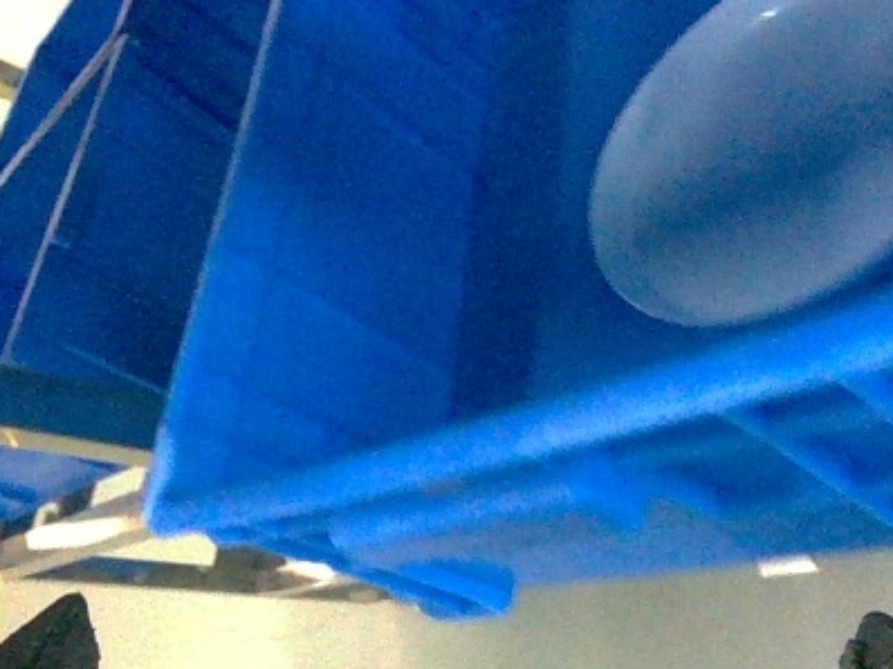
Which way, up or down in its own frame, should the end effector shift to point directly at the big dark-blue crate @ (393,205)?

down

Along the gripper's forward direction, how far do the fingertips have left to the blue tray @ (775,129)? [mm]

about 352mm

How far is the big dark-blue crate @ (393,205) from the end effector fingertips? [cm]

about 42.7cm

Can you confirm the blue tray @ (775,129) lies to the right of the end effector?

yes

